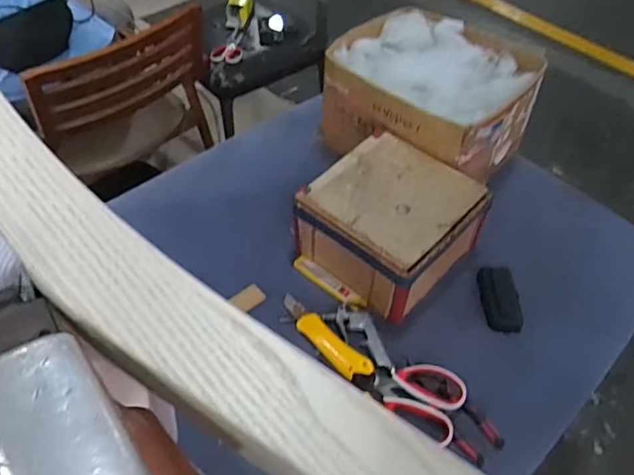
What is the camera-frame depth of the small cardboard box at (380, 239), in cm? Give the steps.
Edges: (326, 170), (453, 267)
Actual size across the view ≈ 24.9 cm
Size in the image = sqrt((453 - 326)^2 + (267 - 170)^2) = 160 px
Focal length ≈ 530 px
Depth = focal length * actual size / size in the image = 530 * 24.9 / 160 = 82.5 cm
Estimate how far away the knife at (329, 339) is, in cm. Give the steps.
Edges: (284, 301), (372, 376)
Actual size across the view ≈ 16.4 cm
Size in the image = sqrt((372 - 284)^2 + (376 - 301)^2) = 116 px
Depth = focal length * actual size / size in the image = 530 * 16.4 / 116 = 74.9 cm
